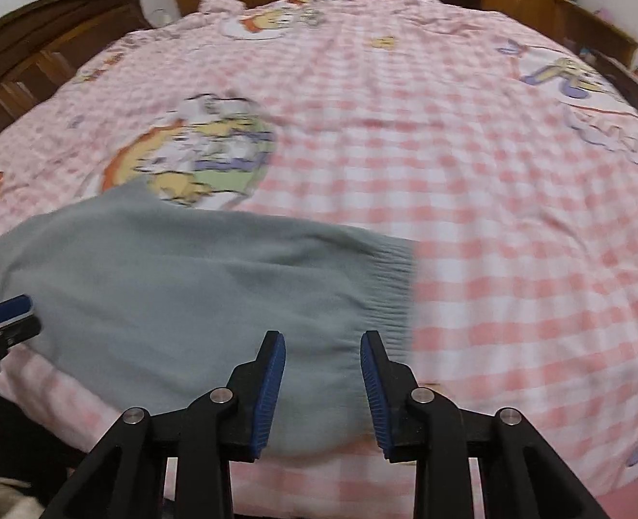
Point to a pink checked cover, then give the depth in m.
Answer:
(492, 209), 0.226 m

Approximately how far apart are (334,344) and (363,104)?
0.292 meters

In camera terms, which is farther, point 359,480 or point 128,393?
point 128,393

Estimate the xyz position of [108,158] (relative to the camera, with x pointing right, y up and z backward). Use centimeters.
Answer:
(-34.7, 16.7, -38.1)

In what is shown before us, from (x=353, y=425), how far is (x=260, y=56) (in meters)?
0.576

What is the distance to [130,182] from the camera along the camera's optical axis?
262 mm

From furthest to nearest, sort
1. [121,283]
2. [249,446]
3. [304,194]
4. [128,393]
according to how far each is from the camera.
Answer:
[304,194], [121,283], [128,393], [249,446]

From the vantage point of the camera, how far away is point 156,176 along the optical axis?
29.3cm

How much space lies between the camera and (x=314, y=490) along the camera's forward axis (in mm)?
145

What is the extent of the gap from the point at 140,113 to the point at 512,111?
60.6cm

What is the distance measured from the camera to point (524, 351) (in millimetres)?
167

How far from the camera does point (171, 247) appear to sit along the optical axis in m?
0.230

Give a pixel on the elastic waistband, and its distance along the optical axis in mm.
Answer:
(392, 287), 177 mm

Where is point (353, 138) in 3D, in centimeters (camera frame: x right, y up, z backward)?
(3.8, 13.2, -30.5)

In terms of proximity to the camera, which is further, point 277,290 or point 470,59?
point 470,59

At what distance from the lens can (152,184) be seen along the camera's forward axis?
0.286 meters

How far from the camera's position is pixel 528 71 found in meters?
0.351

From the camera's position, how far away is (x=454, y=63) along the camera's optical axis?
393 mm

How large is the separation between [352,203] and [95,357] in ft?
0.859
